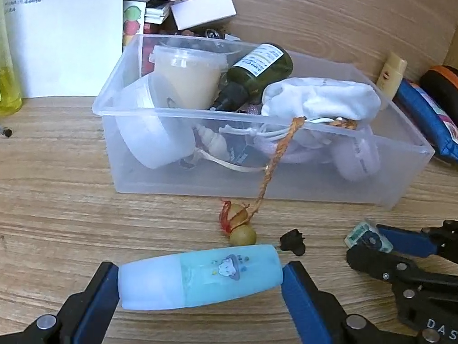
For a 5 centimeters opening, is the light blue bottle at (193,278) narrow enough? Return a boolean. true
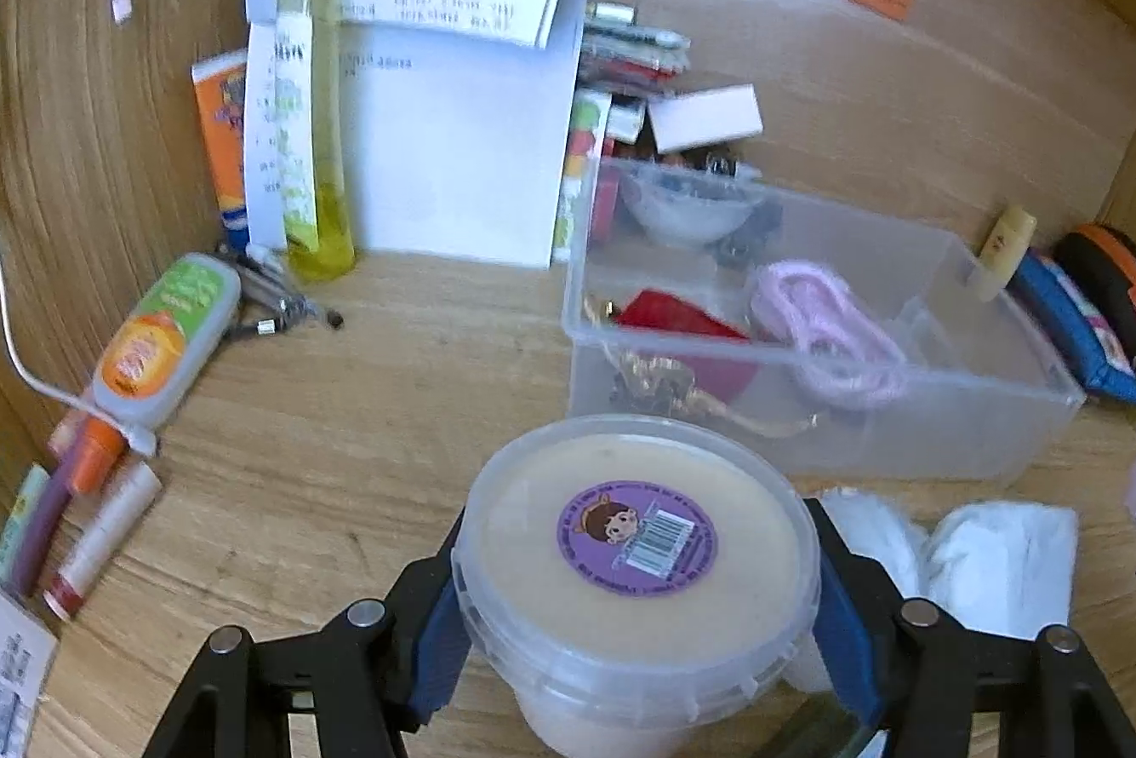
For a 1 centimeter opening, is the purple sticker at (633,537) narrow enough? Return a boolean. false
